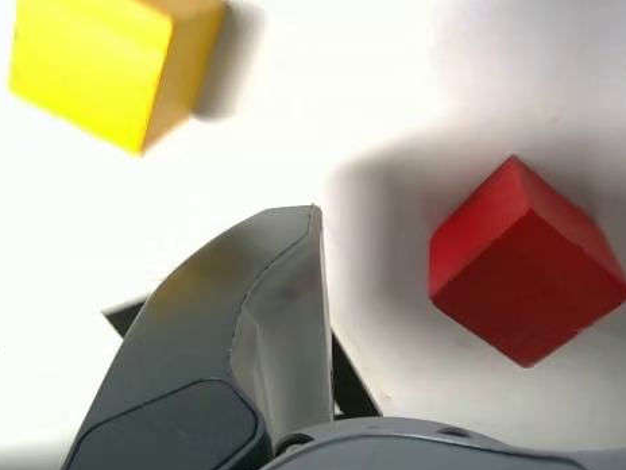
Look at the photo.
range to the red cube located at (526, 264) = 143 millimetres.
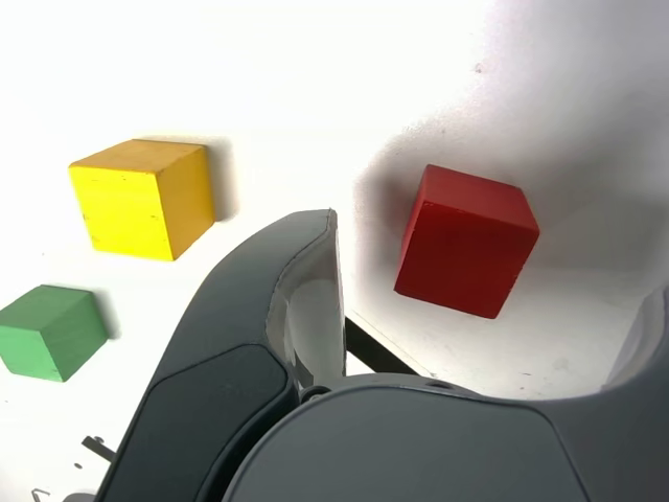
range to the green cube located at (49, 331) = 228 millimetres.
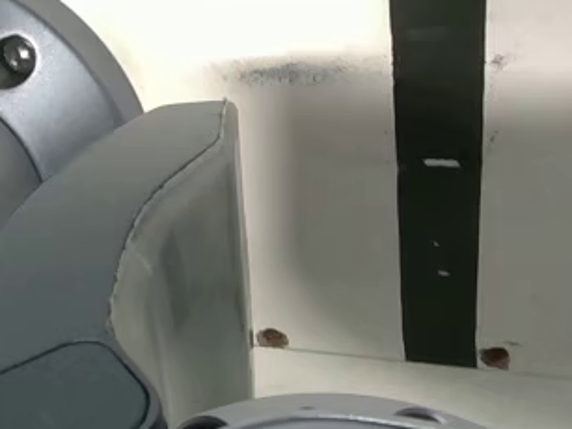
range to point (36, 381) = 70 millimetres.
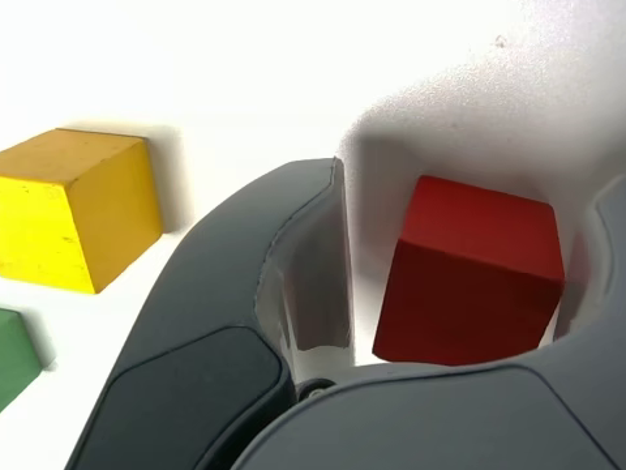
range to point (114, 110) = 179 millimetres.
